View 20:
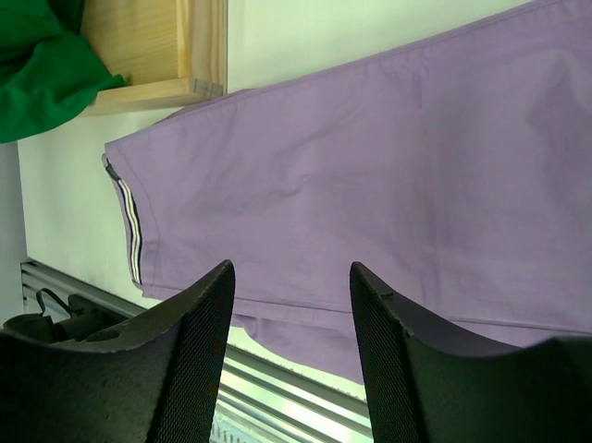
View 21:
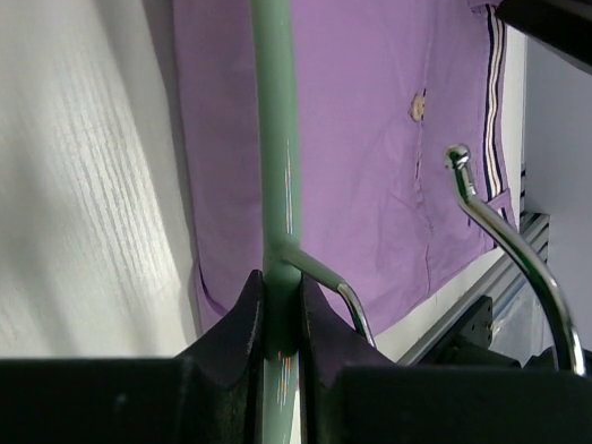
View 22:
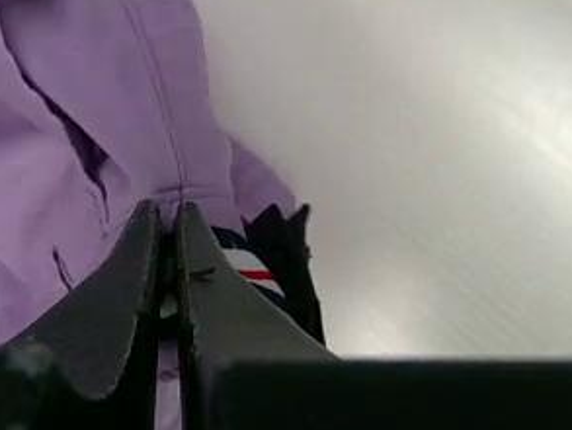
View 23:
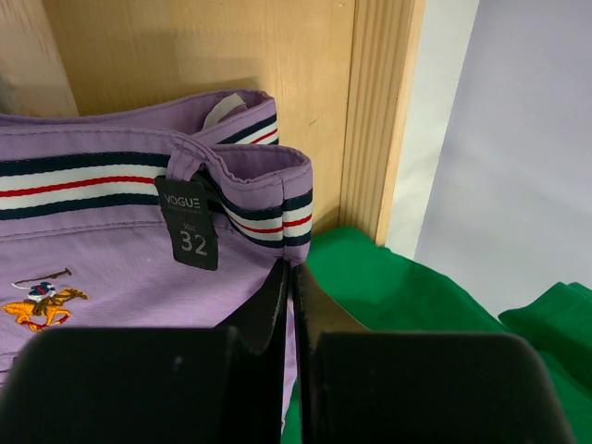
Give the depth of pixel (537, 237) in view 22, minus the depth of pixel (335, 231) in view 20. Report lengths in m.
0.069 m
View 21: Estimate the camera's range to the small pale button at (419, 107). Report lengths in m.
0.284 m
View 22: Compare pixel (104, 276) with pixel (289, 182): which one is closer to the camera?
pixel (104, 276)
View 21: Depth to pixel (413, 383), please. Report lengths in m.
0.033 m
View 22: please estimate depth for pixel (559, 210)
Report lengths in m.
0.367 m
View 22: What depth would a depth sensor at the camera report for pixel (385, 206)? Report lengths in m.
0.381 m
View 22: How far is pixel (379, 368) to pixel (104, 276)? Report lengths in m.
0.077 m
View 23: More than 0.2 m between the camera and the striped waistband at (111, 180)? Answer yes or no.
no
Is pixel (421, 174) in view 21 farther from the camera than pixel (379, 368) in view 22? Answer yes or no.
yes
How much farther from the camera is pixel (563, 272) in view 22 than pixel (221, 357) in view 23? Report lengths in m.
0.335 m
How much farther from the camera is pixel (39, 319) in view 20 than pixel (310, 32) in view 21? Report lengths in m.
0.282 m
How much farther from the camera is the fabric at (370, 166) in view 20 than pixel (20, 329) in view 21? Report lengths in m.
0.102 m
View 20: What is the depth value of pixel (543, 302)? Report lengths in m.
0.235 m
